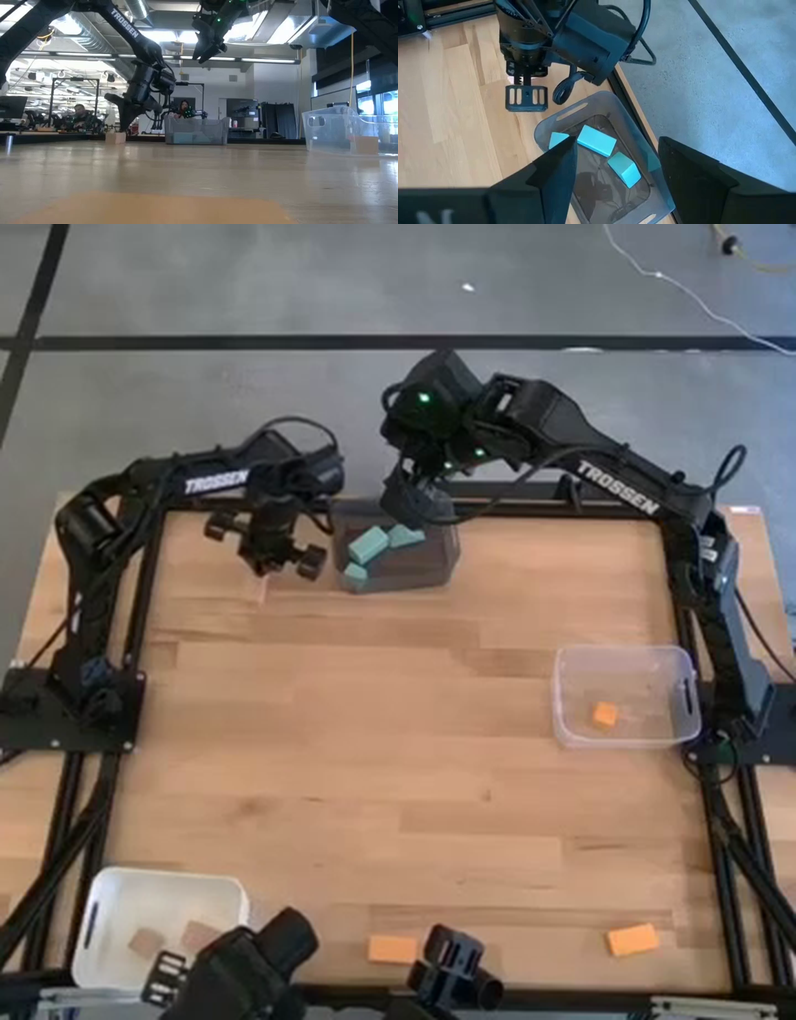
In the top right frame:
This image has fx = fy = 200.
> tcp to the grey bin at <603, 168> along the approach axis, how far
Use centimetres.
20.6 centimetres.
